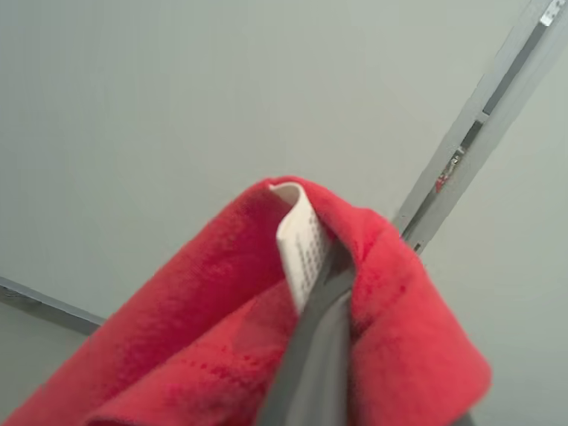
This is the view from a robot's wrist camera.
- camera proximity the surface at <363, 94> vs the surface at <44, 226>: The surface at <363, 94>.
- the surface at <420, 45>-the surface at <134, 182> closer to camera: The surface at <420, 45>.
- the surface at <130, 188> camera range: 668 millimetres.
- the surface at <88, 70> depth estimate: 599 millimetres.
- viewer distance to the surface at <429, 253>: 651 millimetres.
